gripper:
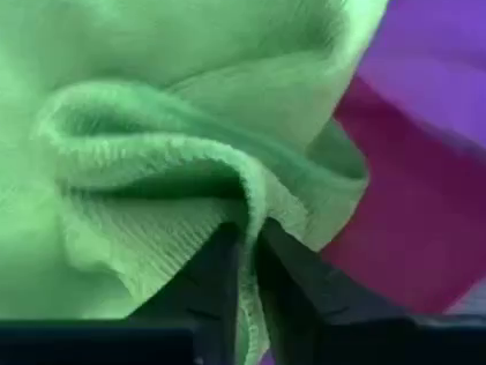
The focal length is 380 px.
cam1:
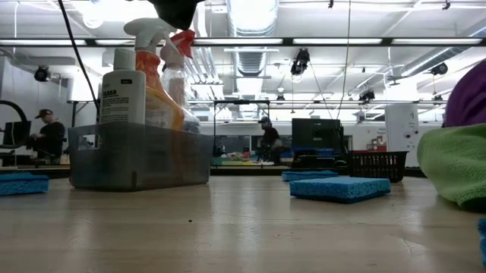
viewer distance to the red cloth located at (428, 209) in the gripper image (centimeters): 13
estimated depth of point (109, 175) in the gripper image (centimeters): 11
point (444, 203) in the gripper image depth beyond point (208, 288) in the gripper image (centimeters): 6
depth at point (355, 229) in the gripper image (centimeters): 13
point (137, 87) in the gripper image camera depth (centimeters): 11
